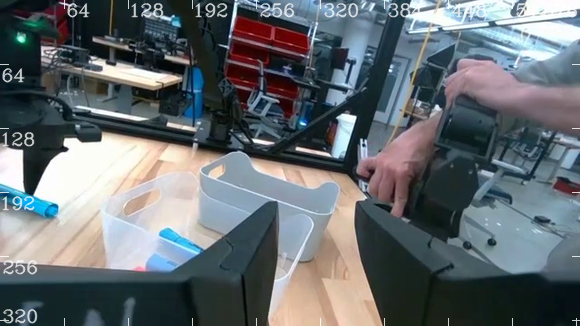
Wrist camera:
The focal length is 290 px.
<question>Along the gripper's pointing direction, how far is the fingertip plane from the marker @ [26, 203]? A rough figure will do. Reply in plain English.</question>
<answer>The approach depth from the fingertips to the marker @ [26, 203] is about 22 cm.</answer>
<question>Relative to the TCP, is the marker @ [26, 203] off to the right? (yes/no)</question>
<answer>No.</answer>
